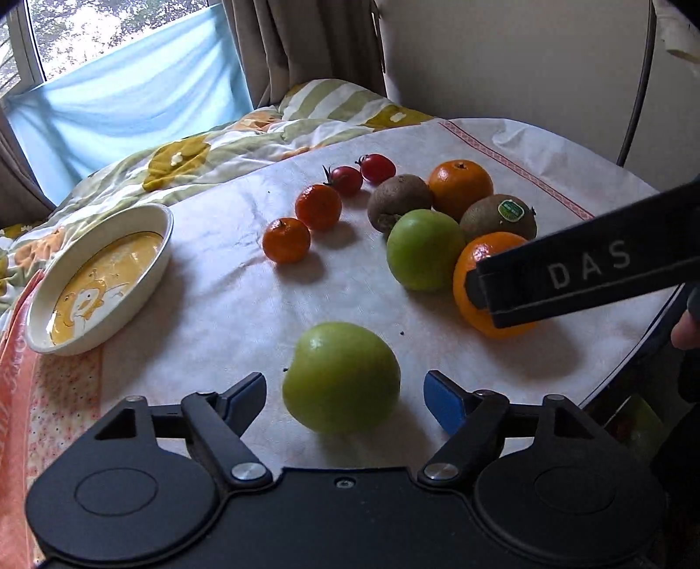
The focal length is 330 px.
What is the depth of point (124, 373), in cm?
20.1
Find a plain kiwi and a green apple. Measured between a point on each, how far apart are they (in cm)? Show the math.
Plain kiwi: at (402, 194), depth ≈ 23.4 cm
Green apple: at (341, 384), depth ≈ 12.1 cm
Gap across the image ≈ 12.1 cm
Depth gap = 23.4 - 12.1 = 11.3 cm
Total distance = √(gap across the image² + depth gap²) = √(12.1² + 11.3²) = 16.6 cm
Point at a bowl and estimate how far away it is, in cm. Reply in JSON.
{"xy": [103, 279], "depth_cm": 27.2}
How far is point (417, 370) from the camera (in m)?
0.179
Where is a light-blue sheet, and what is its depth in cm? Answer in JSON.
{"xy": [173, 83], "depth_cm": 107.6}
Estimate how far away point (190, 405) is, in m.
0.091
